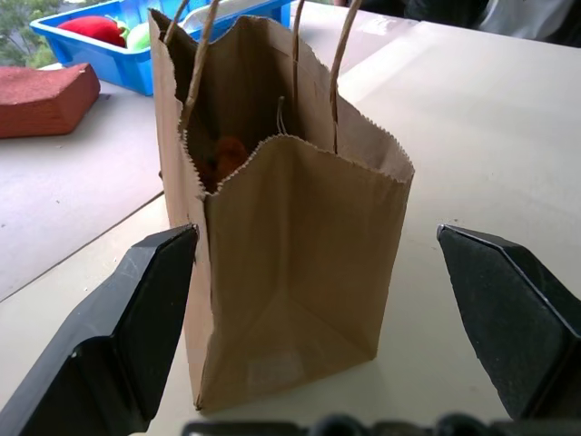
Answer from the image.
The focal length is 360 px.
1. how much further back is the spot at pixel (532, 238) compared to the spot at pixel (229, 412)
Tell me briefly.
Just about 7.9 cm.
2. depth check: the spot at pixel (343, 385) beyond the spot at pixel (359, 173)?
Yes
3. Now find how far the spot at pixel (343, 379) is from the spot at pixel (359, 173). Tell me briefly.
roughly 12.7 cm
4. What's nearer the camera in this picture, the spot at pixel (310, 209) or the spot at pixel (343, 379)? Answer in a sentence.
That would be the spot at pixel (310, 209).
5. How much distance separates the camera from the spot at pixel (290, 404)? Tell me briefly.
Roughly 18.4 cm from the viewpoint.
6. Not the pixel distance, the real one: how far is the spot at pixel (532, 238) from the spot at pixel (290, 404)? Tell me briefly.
About 21.1 cm apart.
